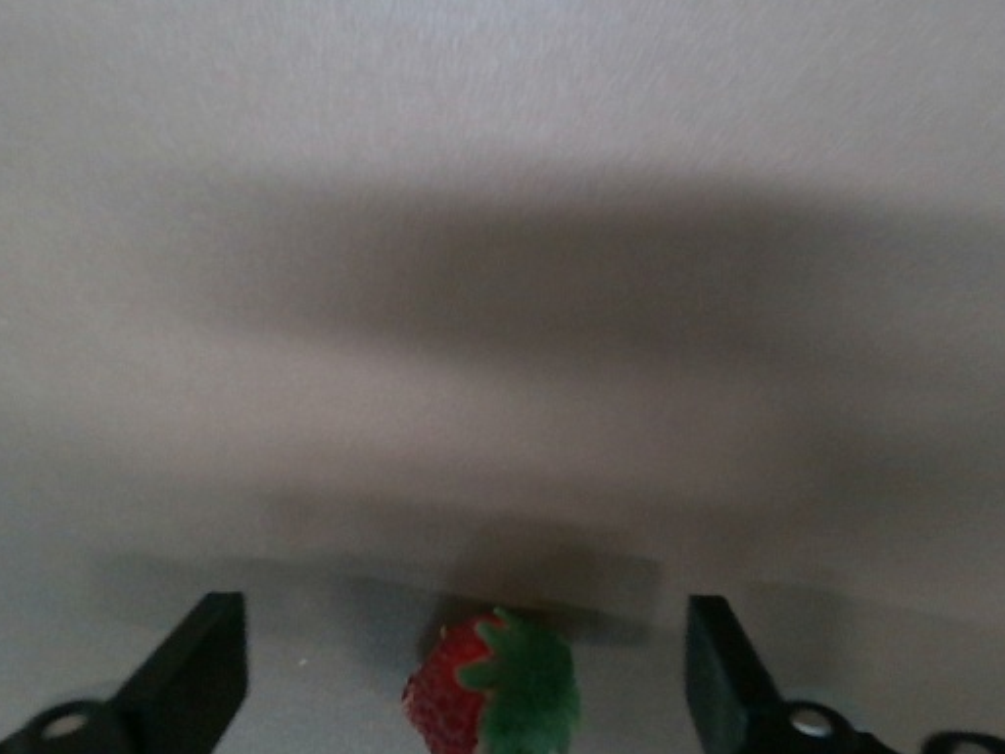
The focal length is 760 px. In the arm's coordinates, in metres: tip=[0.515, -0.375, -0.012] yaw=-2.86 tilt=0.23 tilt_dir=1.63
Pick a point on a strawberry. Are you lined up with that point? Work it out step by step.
Strawberry: pixel (492, 702)
Spot straight below the gripper: (468, 612)
Gap right in the image ≈ 0.008 m
Gap up in the image ≈ 0.002 m
Image right, in the arm's axes = (cos(yaw), sin(yaw)) = (cos(-2.86), sin(-2.86)) = (-0.961, -0.278)
Image up, in the arm's axes = (-sin(yaw), cos(yaw)) = (0.278, -0.961)
Move = gap right × image right + gap up × image up = 0.008 × (-0.961, -0.278) + 0.002 × (0.278, -0.961) = (-0.007, -0.004) m
Target = tip + move = (0.515, -0.375) + (-0.007, -0.004) = (0.508, -0.379) m
Length of the move = √((-0.007)² + (-0.004)²) = 0.008 m
Lined up (within 0.02 m)? 0.008 < 0.02, so yes
